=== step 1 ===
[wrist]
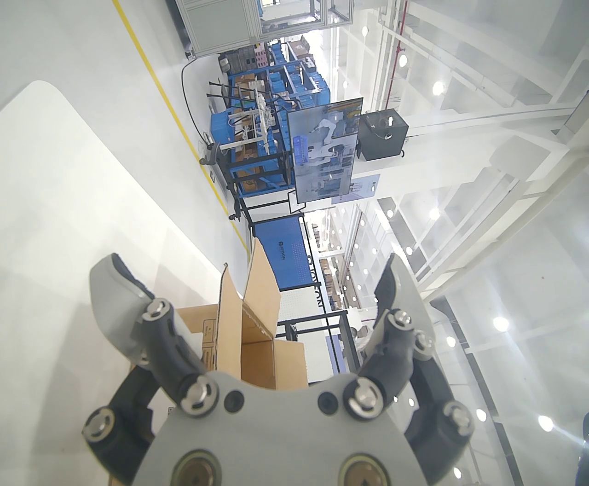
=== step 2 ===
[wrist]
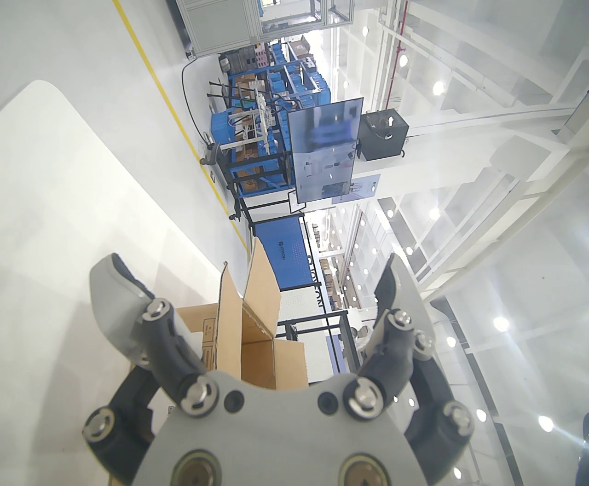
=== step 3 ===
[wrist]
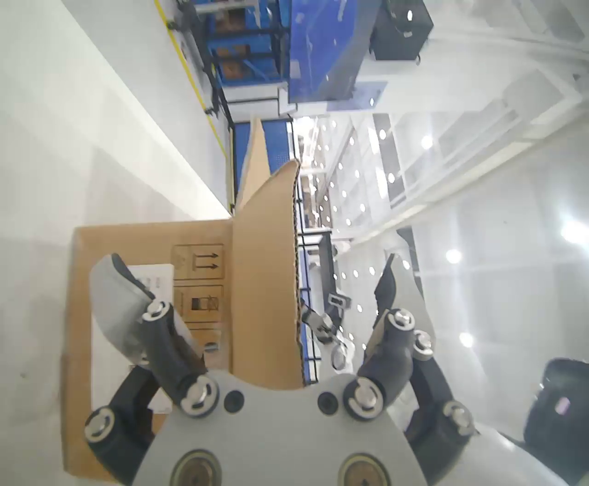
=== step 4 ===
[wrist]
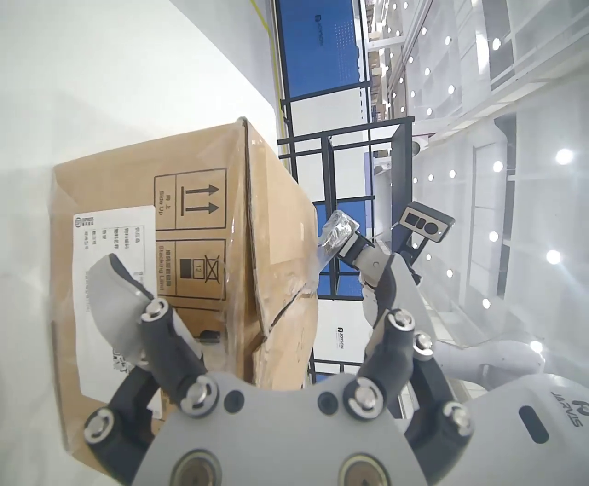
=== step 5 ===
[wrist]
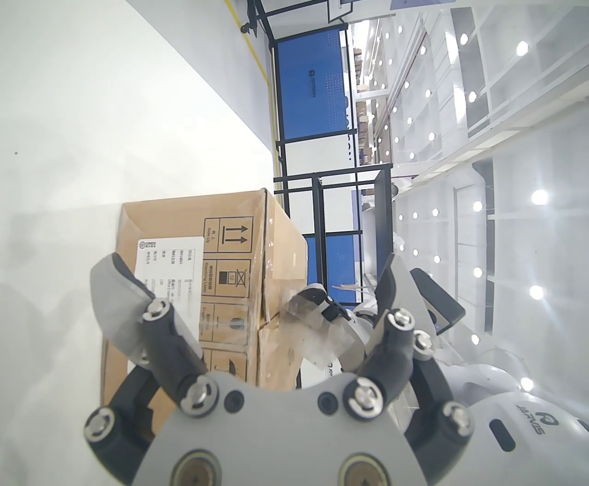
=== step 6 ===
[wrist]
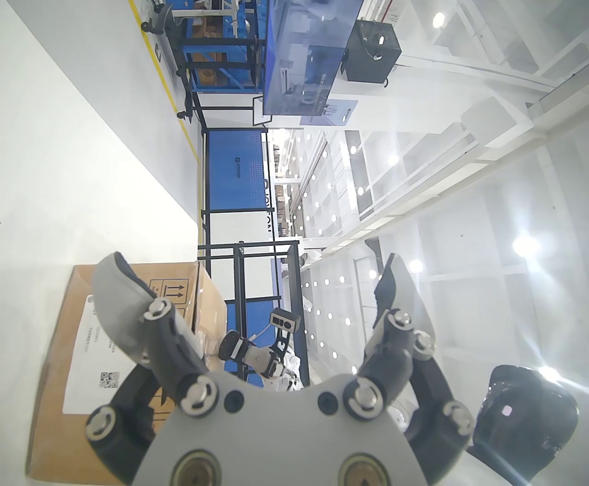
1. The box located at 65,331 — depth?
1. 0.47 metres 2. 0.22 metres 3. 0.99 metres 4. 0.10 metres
2
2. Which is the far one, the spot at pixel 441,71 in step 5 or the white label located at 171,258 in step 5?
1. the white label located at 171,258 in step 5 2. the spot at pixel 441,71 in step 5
2
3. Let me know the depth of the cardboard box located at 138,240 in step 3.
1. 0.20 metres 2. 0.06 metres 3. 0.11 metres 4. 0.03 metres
1
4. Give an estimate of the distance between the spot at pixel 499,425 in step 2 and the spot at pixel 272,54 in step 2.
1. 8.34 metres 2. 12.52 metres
1
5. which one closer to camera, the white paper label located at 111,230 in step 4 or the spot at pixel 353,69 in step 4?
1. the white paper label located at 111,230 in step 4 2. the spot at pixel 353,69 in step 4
1
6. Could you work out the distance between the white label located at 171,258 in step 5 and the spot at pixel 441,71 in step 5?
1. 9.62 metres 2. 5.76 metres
2
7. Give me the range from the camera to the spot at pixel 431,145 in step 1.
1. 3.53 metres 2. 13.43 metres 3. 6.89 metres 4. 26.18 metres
1
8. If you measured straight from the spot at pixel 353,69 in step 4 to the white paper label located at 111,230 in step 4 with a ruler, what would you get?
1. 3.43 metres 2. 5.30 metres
1
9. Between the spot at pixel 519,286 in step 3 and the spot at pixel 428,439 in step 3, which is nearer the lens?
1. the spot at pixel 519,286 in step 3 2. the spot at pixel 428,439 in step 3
2
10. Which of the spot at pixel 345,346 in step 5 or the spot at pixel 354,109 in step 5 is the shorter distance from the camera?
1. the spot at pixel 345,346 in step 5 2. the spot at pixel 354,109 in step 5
1
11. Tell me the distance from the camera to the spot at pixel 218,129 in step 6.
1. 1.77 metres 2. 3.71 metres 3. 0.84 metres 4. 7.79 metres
2
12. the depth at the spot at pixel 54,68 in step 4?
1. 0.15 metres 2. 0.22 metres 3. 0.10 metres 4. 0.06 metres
1
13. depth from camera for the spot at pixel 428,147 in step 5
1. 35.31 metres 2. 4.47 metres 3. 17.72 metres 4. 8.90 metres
2
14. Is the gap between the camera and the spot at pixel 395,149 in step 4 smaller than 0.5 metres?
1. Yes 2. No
2
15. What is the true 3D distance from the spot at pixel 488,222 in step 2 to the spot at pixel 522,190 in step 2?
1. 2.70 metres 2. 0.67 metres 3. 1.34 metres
2
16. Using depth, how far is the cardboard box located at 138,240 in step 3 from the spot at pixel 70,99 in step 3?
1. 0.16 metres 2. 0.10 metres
1
